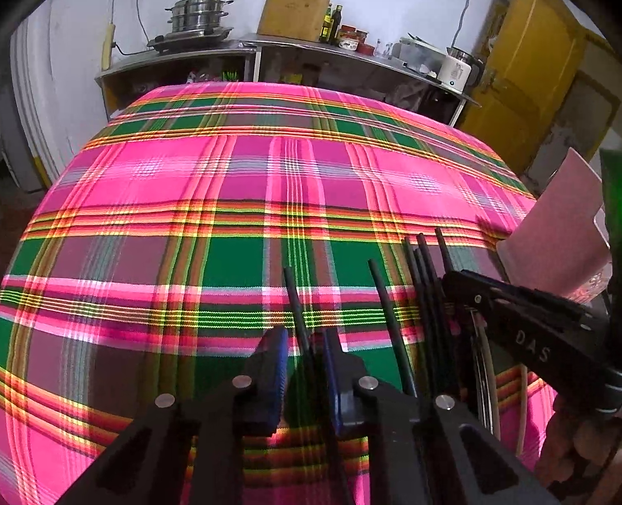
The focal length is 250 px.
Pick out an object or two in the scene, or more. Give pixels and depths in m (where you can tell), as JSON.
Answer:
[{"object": "yellow door", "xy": [527, 64]}, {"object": "white kettle", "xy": [453, 70]}, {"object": "steel counter", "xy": [244, 50]}, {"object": "plaid tablecloth", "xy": [227, 211], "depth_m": 0.168}]

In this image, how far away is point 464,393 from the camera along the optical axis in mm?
119

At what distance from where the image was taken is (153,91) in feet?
1.067

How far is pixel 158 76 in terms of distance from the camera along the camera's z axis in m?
0.805

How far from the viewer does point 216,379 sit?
10.5cm

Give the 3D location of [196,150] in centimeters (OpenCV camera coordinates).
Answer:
(-10.7, -9.8, 20.7)

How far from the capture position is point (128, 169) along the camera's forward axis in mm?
179

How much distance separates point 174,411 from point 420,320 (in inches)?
5.65

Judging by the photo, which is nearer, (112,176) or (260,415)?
(260,415)

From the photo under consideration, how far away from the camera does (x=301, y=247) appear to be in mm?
162

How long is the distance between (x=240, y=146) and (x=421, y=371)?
0.237 metres

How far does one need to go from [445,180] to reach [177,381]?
315 mm

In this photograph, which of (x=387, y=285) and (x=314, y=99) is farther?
(x=314, y=99)

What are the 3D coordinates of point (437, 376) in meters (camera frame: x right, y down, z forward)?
(0.076, 0.073, 0.124)

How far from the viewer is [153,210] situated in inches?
6.14

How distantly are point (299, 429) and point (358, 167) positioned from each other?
0.218m

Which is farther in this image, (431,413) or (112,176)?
(112,176)

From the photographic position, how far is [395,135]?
30.6 cm
